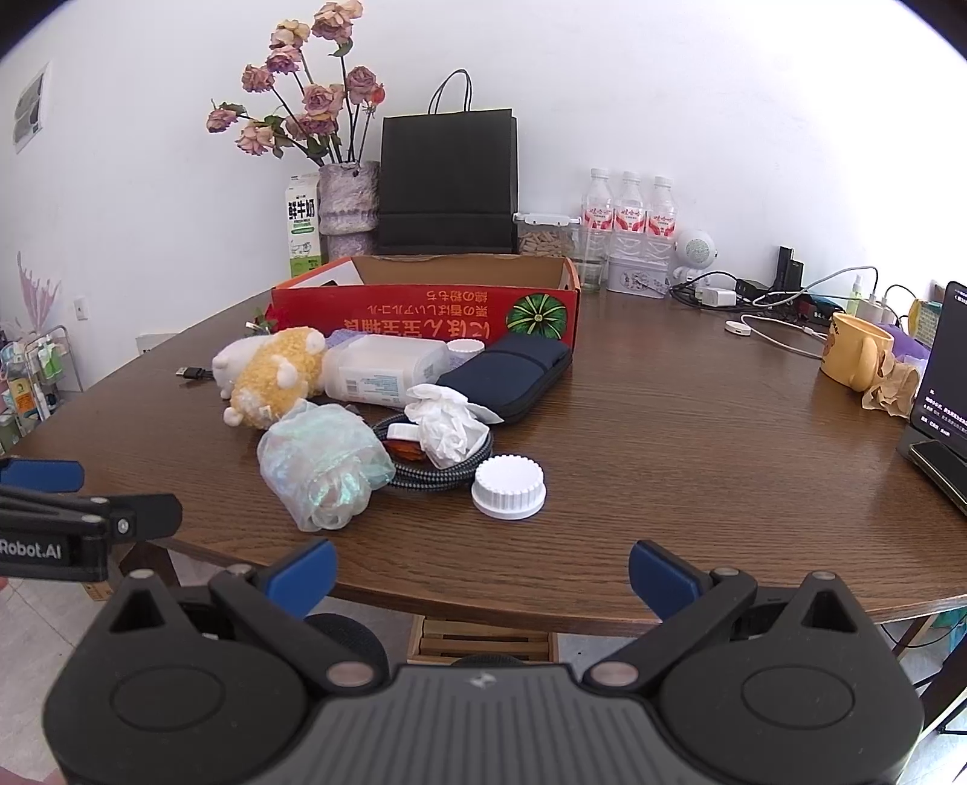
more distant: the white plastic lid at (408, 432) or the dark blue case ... the dark blue case
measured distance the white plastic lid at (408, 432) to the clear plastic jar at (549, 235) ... 0.605 meters
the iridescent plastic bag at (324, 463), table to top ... 0.059 meters
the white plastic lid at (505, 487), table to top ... 0.017 meters
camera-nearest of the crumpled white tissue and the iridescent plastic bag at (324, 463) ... the iridescent plastic bag
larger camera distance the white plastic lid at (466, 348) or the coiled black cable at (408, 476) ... the white plastic lid
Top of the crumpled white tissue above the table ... 0.037 meters
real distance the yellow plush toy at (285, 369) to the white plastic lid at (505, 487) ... 0.182 meters
